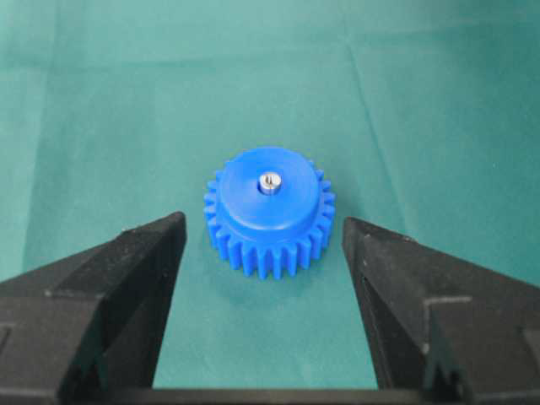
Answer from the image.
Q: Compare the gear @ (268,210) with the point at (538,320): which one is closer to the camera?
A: point at (538,320)
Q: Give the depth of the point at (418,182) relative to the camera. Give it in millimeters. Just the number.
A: 370
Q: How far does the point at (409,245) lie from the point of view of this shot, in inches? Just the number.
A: 4.9
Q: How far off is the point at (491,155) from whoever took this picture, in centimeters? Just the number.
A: 38.1
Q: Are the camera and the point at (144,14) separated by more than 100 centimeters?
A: nope
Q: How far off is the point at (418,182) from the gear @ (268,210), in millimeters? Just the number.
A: 119
